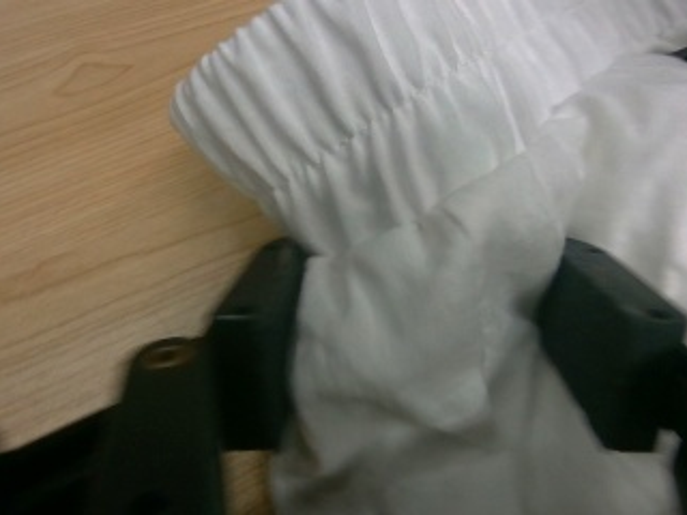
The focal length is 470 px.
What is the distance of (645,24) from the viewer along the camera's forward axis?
12.7cm

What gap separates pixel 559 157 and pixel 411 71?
0.044 meters

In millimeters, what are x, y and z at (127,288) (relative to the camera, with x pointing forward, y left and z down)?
(113, 50, 7)

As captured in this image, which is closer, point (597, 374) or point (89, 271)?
point (597, 374)

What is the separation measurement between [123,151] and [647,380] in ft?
0.433

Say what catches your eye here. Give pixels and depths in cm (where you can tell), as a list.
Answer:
- cloth (428,322): 8.7 cm
- gathered elastic band (359,138)

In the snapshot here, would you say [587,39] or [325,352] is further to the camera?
[587,39]

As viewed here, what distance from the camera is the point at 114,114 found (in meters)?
0.136

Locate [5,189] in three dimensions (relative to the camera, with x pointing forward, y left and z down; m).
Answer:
(0.126, 0.086, -0.017)

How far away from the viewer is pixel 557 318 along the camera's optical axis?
89mm

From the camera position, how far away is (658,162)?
112 mm

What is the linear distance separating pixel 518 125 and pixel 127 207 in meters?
0.099

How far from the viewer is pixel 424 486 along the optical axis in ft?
0.275

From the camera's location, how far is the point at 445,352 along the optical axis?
0.086 metres

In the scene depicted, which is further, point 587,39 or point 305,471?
point 587,39

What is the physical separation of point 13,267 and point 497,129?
0.383 feet

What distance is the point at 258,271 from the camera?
8.8cm

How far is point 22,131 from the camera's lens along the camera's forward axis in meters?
0.133
